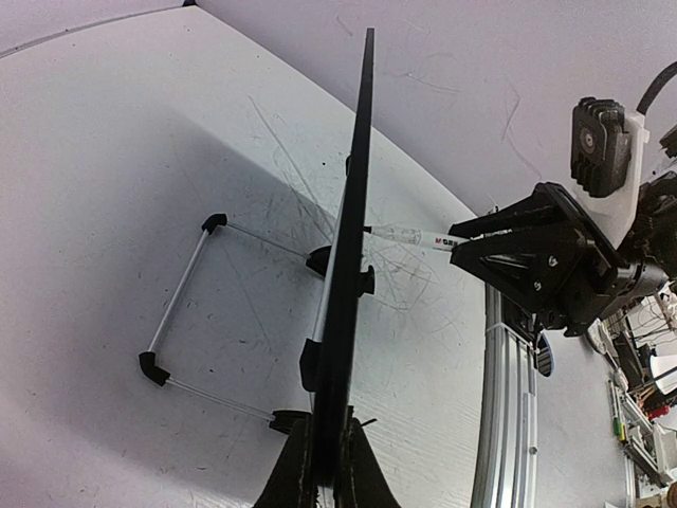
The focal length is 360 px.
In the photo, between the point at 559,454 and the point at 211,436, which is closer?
the point at 211,436

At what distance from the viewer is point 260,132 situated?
43.0cm

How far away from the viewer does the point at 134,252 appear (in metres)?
0.255

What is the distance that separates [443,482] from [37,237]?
1.350 feet

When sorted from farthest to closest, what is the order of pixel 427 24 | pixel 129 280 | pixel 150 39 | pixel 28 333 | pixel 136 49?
pixel 427 24 > pixel 150 39 > pixel 136 49 > pixel 129 280 > pixel 28 333

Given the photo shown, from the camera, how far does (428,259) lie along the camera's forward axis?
0.473 metres

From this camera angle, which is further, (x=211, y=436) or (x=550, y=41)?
(x=550, y=41)

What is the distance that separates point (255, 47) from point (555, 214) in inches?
22.40

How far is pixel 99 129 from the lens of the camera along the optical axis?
29.4 centimetres

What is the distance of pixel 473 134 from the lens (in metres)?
0.591

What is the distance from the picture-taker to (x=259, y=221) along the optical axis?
345 mm

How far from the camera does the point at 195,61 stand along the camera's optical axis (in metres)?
0.444

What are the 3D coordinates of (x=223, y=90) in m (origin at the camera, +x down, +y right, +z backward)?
(-0.211, -0.142, -0.440)

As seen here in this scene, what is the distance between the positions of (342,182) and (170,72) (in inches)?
10.73

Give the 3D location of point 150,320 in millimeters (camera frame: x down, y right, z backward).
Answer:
(52, -129, -235)

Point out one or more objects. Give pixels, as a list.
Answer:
- wire stand (179,292)

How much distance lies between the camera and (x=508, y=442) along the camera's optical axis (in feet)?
1.123

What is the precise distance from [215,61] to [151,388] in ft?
1.499
